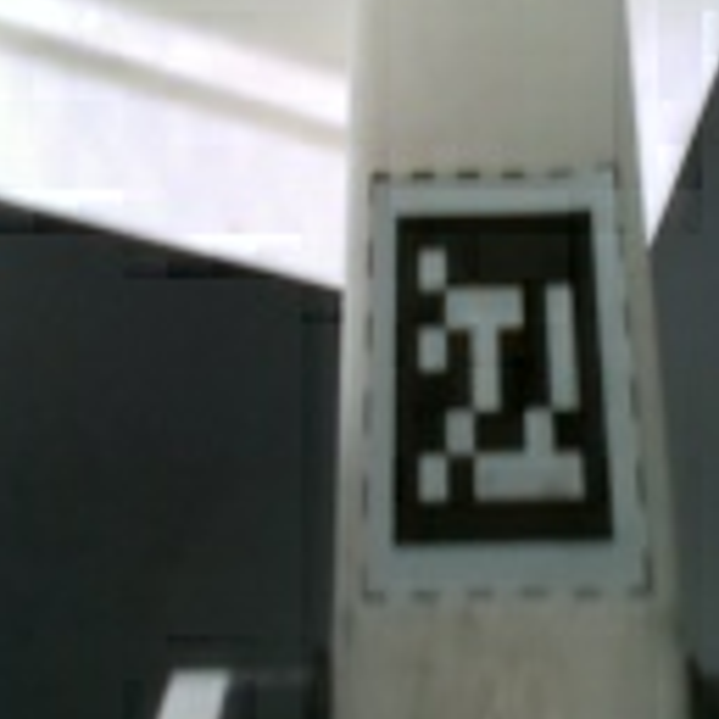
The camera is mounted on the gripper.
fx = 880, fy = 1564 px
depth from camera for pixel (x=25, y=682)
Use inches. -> 11.9in, roughly.
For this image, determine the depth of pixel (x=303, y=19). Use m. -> Somewhere near 0.150m.
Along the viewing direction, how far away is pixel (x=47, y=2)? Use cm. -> The camera is 14.4cm from pixel (x=47, y=2).
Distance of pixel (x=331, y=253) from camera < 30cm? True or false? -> true
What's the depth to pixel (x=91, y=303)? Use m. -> Its depth is about 0.219m.
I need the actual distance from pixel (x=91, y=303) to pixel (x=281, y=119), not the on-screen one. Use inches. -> 3.4in
